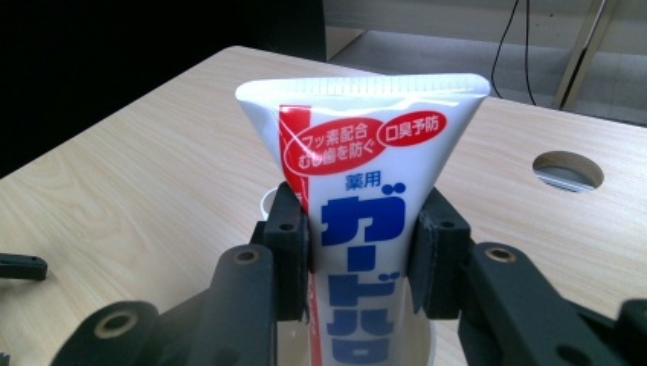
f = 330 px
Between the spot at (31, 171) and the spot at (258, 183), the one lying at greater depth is the spot at (31, 171).
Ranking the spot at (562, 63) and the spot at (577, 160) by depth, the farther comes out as the spot at (562, 63).
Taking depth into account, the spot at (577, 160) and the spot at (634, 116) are 130 centimeters apart.
